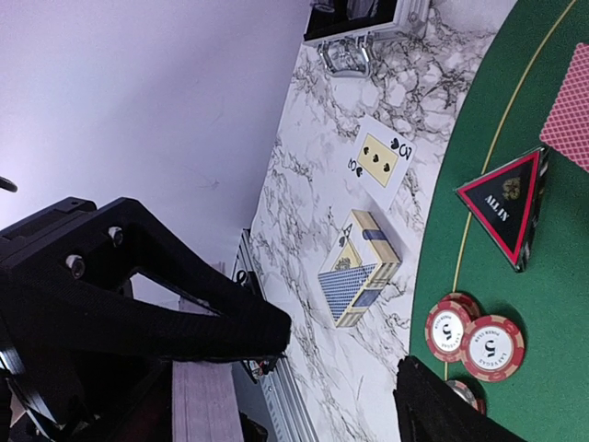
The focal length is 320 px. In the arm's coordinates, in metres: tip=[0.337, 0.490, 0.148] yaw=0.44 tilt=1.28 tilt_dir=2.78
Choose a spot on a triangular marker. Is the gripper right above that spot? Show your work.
Triangular marker: pixel (502, 198)
Going straight down, the gripper lands at: (494, 337)
Gap right in the picture: about 0.017 m
Gap up in the picture: about 0.075 m
Picture right, in the arm's axes = (cos(yaw), sin(yaw)) = (cos(0.44), sin(0.44)) = (0.905, 0.426)
Picture up, in the arm's axes = (-sin(yaw), cos(yaw)) = (-0.426, 0.905)
Move = gap right * picture right + gap up * picture up = 0.017 * (0.905, 0.426) + 0.075 * (-0.426, 0.905) = (-0.017, 0.075) m
Target = tip + move = (0.337, 0.490) + (-0.017, 0.075) = (0.320, 0.565) m
Distance to move = sqrt((-0.017)^2 + 0.075^2) = 0.077 m
Lined up (within 0.02 m)? 0.077 >= 0.02, so no
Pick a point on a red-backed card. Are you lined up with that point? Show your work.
Red-backed card: pixel (557, 129)
Going straight down, the gripper lands at: (494, 337)
Gap right in the picture: about 0.060 m
Gap up in the picture: about 0.102 m
Picture right, in the arm's axes = (cos(yaw), sin(yaw)) = (cos(0.44), sin(0.44)) = (0.905, 0.426)
Picture up, in the arm's axes = (-sin(yaw), cos(yaw)) = (-0.426, 0.905)
Move = gap right * picture right + gap up * picture up = 0.060 * (0.905, 0.426) + 0.102 * (-0.426, 0.905) = (0.011, 0.118) m
Target = tip + move = (0.337, 0.490) + (0.011, 0.118) = (0.348, 0.608) m
Distance to move = sqrt(0.011^2 + 0.118^2) = 0.119 m
Lined up (within 0.02 m)? 0.119 >= 0.02, so no
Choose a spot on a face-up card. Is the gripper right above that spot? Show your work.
Face-up card: pixel (379, 161)
Going straight down, the gripper lands at: (494, 337)
Gap right in the picture: about -0.097 m
Gap up in the picture: about 0.153 m
Picture right, in the arm's axes = (cos(yaw), sin(yaw)) = (cos(0.44), sin(0.44)) = (0.905, 0.426)
Picture up, in the arm's axes = (-sin(yaw), cos(yaw)) = (-0.426, 0.905)
Move = gap right * picture right + gap up * picture up = -0.097 * (0.905, 0.426) + 0.153 * (-0.426, 0.905) = (-0.153, 0.097) m
Target = tip + move = (0.337, 0.490) + (-0.153, 0.097) = (0.184, 0.587) m
Distance to move = sqrt((-0.153)^2 + 0.097^2) = 0.181 m
Lined up (within 0.02 m)? 0.181 >= 0.02, so no
